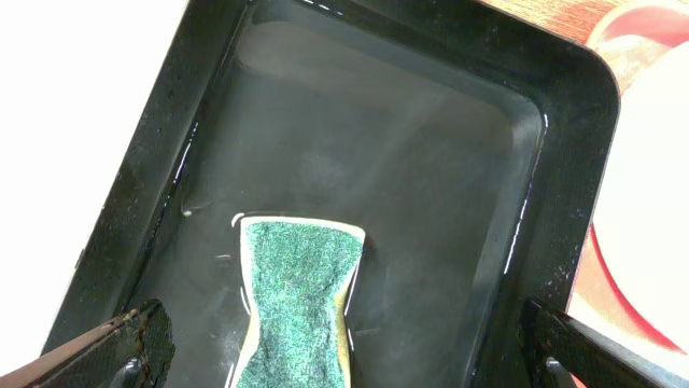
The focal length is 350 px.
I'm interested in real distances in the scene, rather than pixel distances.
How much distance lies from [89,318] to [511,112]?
0.722 ft

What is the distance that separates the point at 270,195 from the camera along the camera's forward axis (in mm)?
171

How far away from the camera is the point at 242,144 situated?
171 mm

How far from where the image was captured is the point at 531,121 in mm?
190

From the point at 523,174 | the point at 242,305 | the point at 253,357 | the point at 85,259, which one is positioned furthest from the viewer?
the point at 523,174

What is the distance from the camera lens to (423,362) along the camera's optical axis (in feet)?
0.574

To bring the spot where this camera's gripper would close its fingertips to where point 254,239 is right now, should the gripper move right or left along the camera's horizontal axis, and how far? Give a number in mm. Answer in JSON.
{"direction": "left", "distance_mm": 37}

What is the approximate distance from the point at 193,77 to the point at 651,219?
254 mm

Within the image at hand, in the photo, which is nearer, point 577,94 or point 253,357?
point 253,357

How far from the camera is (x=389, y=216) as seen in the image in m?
0.178

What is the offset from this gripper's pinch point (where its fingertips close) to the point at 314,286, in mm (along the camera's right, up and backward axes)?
(-12, -4, -50)

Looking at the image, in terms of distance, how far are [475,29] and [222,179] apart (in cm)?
13.9

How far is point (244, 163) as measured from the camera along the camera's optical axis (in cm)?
17.0

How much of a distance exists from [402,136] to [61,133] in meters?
0.165

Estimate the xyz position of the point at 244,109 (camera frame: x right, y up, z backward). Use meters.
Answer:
(-0.049, 0.042, -0.172)

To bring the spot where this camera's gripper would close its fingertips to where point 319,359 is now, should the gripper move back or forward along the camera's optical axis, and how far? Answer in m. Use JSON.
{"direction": "forward", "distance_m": 0.049}

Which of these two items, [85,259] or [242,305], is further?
[242,305]

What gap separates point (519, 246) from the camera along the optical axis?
181 millimetres

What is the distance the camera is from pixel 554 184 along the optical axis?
0.174 meters

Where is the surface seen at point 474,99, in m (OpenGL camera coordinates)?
(0.070, 0.051, -0.187)

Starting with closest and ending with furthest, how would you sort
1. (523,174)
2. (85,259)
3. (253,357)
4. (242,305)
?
(85,259) → (253,357) → (242,305) → (523,174)

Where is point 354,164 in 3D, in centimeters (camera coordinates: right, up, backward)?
(0.5, 1.5, -17.8)

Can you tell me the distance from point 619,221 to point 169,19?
0.264 meters

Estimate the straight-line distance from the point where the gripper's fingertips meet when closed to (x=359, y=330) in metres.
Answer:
0.084

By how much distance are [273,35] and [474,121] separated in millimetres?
114

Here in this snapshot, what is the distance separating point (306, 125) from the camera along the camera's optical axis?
176 millimetres

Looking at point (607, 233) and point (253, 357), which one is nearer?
point (253, 357)
